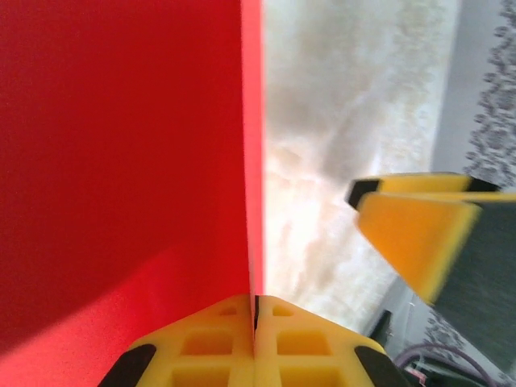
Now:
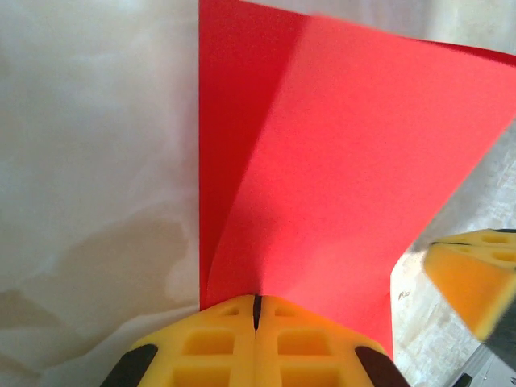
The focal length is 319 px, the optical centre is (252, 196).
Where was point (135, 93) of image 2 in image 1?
out of view
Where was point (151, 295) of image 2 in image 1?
out of view
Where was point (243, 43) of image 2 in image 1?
out of view
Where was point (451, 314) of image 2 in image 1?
[327, 274]
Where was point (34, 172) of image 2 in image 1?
out of view
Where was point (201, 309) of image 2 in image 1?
moved
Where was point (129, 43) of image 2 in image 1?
out of view
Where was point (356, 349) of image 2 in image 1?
on the gripper
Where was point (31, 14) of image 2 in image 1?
out of view
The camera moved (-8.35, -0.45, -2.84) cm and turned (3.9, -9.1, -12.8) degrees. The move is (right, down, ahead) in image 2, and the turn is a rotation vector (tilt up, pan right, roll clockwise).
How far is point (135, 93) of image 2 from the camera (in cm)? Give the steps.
Same point in image 1: out of view, so can't triangulate
Depth by eye ≈ 5.2 cm
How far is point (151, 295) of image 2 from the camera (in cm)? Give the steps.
Same point in image 1: out of view, so can't triangulate
Depth by eye ≈ 6.8 cm
